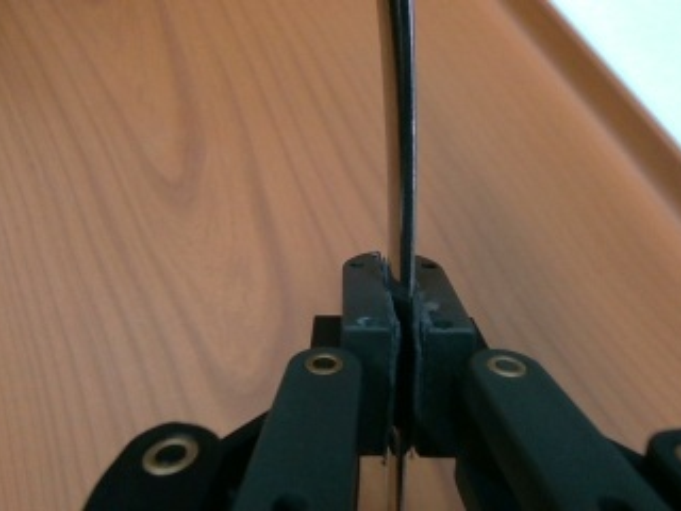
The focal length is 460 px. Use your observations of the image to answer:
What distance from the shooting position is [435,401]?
0.074m

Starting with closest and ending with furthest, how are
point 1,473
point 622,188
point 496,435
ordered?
point 496,435 → point 1,473 → point 622,188

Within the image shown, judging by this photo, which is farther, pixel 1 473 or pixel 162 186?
pixel 162 186

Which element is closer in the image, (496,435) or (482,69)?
(496,435)

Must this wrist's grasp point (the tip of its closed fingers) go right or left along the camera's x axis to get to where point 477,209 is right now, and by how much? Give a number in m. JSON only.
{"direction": "right", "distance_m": 0.035}

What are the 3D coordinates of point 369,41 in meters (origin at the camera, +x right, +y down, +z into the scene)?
(0.011, -0.080, 0.172)

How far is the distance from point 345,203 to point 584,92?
0.092 m

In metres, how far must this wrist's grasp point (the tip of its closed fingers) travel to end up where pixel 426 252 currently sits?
0.036

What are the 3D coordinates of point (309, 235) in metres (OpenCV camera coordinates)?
(-0.010, -0.006, 0.146)

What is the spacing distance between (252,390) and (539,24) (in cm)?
16.0

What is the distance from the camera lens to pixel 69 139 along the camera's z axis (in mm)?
160

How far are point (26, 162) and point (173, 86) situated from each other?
0.056 metres

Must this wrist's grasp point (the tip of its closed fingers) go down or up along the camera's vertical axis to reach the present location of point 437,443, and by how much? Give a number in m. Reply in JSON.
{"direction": "down", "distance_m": 0.024}

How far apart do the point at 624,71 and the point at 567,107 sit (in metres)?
0.032

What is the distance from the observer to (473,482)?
0.219 ft

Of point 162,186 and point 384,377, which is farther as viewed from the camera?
point 162,186

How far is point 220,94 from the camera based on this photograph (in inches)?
6.51

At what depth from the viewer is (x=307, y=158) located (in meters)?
0.155

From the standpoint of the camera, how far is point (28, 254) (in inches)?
5.75

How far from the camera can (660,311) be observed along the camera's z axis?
0.134 metres

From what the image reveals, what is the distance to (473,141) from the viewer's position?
6.13 inches

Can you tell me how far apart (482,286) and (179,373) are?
9.2 centimetres

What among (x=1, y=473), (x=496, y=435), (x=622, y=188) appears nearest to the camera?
(x=496, y=435)

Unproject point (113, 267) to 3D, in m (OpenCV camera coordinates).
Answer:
(-0.070, 0.004, 0.144)

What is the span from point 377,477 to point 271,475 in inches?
2.42

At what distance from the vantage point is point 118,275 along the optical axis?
0.468 ft

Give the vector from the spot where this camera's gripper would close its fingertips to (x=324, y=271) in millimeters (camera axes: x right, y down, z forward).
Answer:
(-14, -2, 29)
